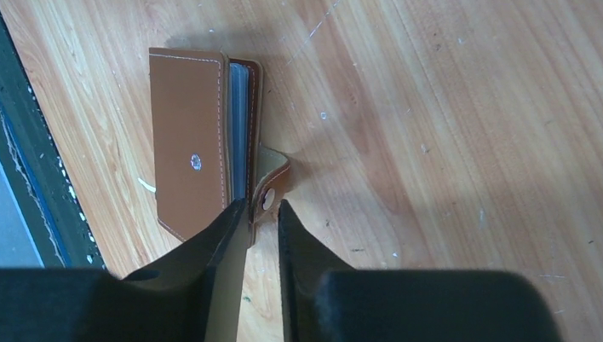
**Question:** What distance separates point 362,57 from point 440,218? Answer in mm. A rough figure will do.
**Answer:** Approximately 72 mm

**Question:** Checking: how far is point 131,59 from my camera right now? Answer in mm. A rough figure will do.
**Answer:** Approximately 221 mm

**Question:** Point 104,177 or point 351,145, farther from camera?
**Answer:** Point 104,177

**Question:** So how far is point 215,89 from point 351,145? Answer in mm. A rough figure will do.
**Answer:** Approximately 64 mm

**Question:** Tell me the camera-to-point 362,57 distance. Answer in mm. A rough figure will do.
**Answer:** Approximately 150 mm

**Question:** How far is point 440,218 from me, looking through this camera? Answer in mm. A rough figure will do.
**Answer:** Approximately 152 mm

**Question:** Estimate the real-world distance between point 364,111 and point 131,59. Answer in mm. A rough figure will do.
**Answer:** Approximately 156 mm

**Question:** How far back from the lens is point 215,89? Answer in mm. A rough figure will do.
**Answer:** Approximately 151 mm

